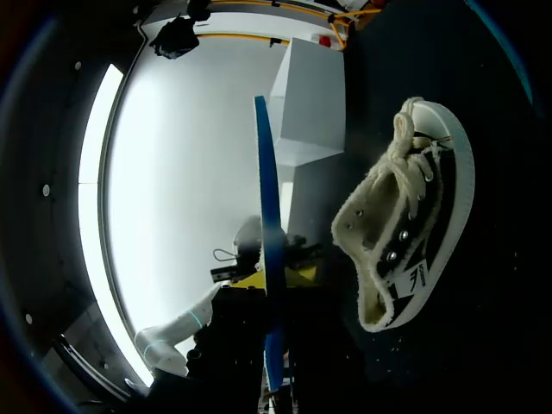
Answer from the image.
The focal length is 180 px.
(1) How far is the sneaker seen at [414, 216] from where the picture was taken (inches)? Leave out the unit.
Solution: 4
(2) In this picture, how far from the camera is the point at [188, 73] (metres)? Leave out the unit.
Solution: 1.29
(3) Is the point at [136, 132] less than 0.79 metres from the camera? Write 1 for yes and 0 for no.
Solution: 0
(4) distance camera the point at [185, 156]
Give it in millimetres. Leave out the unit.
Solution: 1400
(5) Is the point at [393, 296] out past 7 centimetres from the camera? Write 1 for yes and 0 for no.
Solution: 1
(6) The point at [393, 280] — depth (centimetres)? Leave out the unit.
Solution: 12
